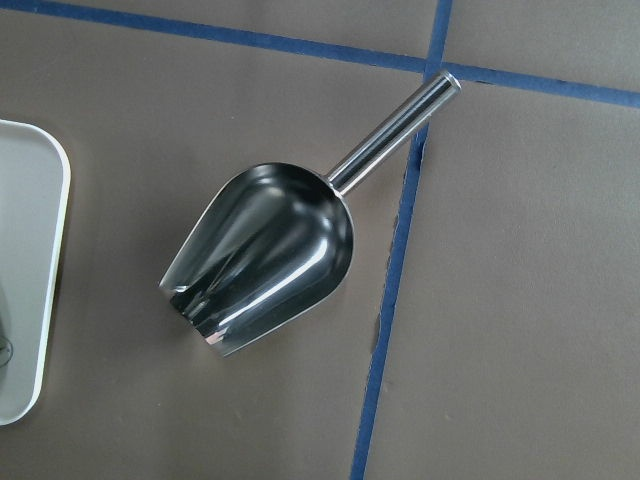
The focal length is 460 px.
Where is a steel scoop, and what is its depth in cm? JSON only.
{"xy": [267, 250], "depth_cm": 30.7}
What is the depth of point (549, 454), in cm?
33.3
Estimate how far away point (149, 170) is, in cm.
33.5
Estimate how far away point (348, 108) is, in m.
0.324
